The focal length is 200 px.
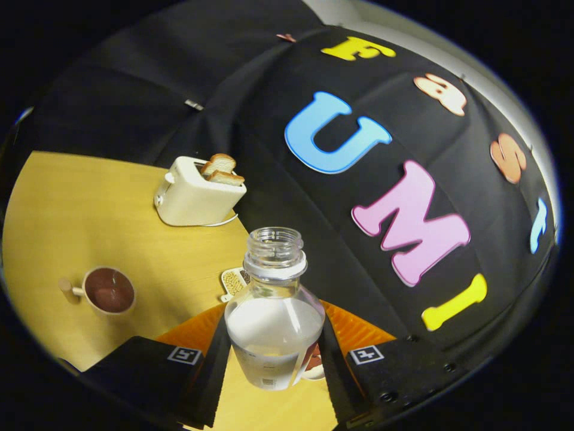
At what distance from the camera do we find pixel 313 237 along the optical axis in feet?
2.01

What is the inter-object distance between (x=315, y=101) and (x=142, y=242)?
2.458ft

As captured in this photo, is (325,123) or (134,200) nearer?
(134,200)

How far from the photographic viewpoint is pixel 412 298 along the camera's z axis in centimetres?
47.9

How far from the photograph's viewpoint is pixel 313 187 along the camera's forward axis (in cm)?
61.4

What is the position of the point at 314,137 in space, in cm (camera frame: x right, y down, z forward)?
(9.6, -30.1, 61.4)

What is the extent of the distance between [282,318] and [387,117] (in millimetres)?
707

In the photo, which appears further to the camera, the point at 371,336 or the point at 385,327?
the point at 385,327

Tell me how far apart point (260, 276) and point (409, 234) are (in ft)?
1.81

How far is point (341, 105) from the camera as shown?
22.71 inches

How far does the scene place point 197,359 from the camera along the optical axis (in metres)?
0.06

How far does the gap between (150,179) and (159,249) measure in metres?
0.31

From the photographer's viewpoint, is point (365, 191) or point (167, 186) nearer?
point (167, 186)

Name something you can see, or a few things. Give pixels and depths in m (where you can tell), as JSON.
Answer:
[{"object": "toaster", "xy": [198, 194], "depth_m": 0.404}, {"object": "cup", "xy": [109, 291]}, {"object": "bottle", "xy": [275, 310], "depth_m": 0.095}]

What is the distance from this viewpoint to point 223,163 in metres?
0.47

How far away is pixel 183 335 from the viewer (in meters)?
0.08

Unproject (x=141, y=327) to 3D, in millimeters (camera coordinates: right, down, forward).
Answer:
(-235, 206, 199)

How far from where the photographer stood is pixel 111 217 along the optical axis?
0.31m
